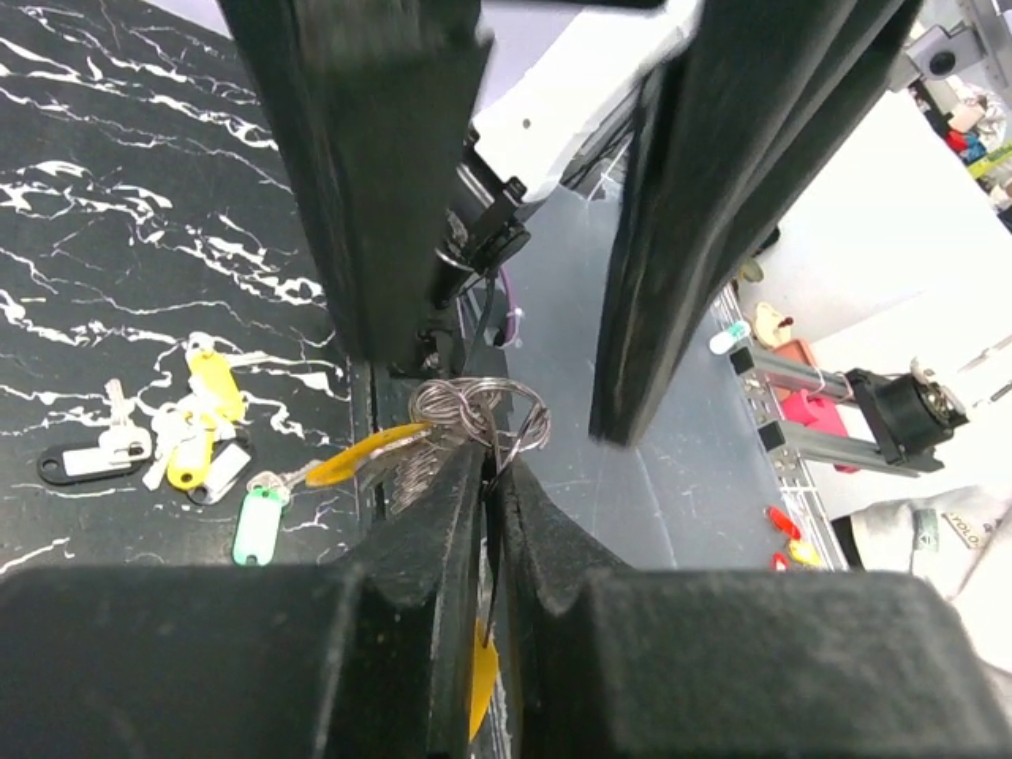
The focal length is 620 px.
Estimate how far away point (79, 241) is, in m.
0.383
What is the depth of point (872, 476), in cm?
92.9
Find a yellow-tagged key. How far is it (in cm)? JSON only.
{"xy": [209, 364], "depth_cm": 38.8}
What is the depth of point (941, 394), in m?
0.882
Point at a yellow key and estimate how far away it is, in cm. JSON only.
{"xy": [802, 552], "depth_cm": 66.4}
